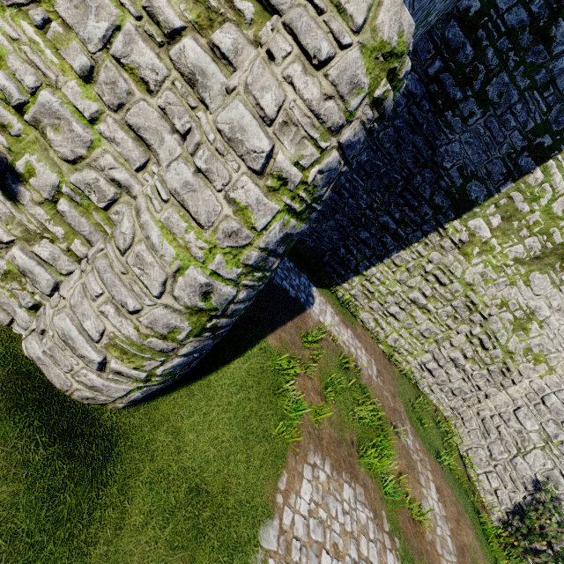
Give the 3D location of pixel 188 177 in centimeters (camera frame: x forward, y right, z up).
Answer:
(279, -93, 103)

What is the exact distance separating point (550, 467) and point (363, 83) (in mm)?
15833

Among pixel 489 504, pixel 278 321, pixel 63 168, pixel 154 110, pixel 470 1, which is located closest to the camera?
pixel 154 110

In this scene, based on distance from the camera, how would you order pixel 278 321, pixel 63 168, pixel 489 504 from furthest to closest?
pixel 489 504
pixel 278 321
pixel 63 168

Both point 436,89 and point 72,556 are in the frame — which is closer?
point 72,556

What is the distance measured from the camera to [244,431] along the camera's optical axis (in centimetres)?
509

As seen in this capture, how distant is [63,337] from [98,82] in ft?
9.31

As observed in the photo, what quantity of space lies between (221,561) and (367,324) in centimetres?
1040

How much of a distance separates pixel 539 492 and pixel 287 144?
15520 millimetres

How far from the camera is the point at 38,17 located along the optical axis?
2680 mm

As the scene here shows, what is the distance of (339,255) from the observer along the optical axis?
11695 mm

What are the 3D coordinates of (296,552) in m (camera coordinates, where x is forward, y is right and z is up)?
(4.47, 0.23, -4.29)

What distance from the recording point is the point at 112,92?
9.29ft

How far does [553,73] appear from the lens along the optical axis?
897 cm

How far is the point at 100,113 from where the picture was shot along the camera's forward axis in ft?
9.57

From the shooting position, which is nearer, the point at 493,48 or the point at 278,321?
the point at 278,321

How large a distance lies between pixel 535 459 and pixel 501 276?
7.60 metres

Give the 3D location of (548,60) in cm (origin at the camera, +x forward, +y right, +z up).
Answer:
(886, 837, 696)

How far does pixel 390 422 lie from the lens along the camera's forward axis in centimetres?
922

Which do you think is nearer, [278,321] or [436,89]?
[278,321]

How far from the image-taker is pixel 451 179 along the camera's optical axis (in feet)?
35.2

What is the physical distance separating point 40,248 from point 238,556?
15.6 feet

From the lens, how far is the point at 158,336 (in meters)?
3.32
